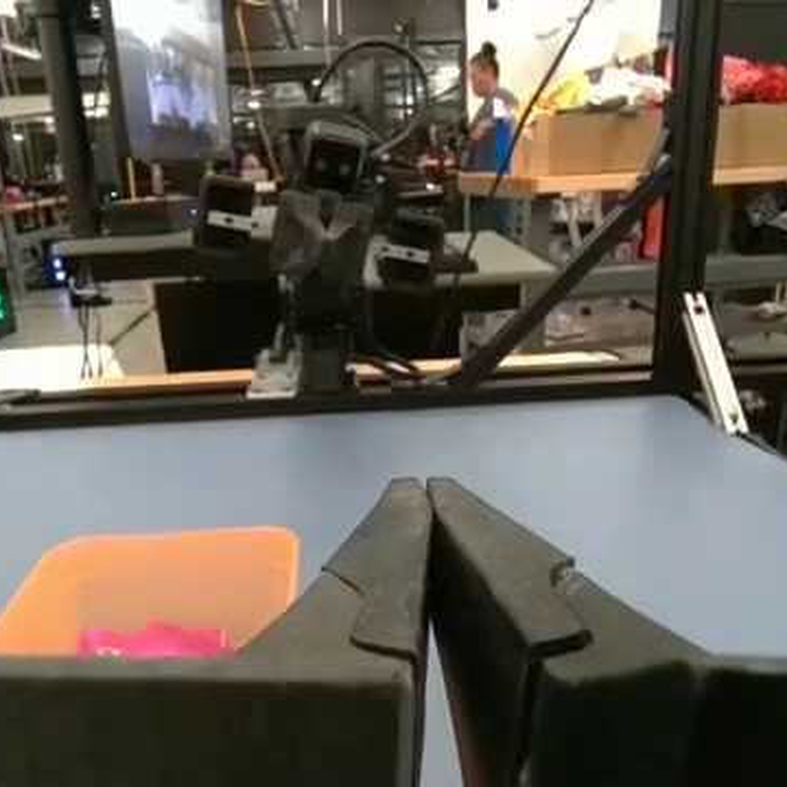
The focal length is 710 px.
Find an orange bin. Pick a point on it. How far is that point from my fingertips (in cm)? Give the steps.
Where the fingertips would meet: pixel (427, 524), depth ≈ 11.0 cm
Orange bin: pixel (204, 578), depth ≈ 37.1 cm
Forward = object depth − fingertip depth = 37.1 − 11.0 = 26.1 cm
Right of the fingertips ≈ -9.2 cm
Down from the fingertips ≈ 7.4 cm
Distance = √(forward² + right² + down²) = √(26.1² + (-9.2)² + 7.4²) = 28.6 cm
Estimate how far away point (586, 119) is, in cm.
213.8
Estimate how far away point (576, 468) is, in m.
0.573
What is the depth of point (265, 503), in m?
0.544
